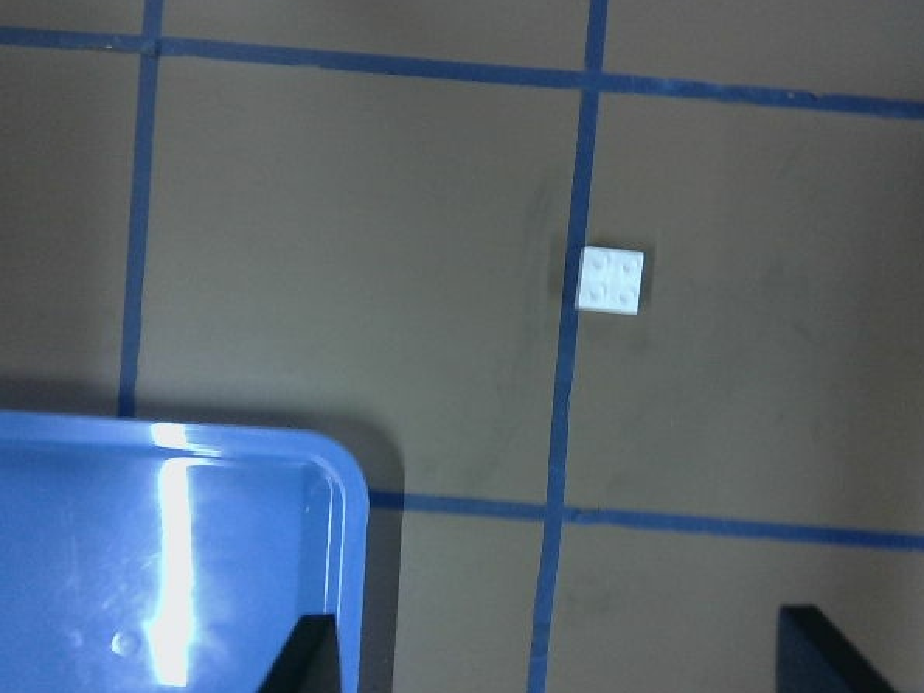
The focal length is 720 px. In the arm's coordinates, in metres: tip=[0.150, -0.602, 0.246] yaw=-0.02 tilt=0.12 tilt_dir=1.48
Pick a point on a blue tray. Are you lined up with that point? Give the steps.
Blue tray: at (350, 505)
Where the gripper would land: (519, 468)
Offset right in the picture: about -0.090 m
Offset up in the picture: about -0.013 m
Picture right, in the arm's axes = (cos(yaw), sin(yaw)) = (cos(-0.02), sin(-0.02)) = (1.000, -0.020)
Picture up, in the arm's axes = (-sin(yaw), cos(yaw)) = (0.020, 1.000)
Move = offset right * picture right + offset up * picture up = -0.090 * (1.000, -0.020) + (-0.013) * (0.020, 1.000) = (-0.090, -0.011) m
New position = tip + move = (0.150, -0.602) + (-0.090, -0.011) = (0.060, -0.613) m
Distance to move = sqrt((-0.090)^2 + (-0.011)^2) = 0.091 m
Lined up (within 0.02 m)? 0.091 >= 0.02, so no
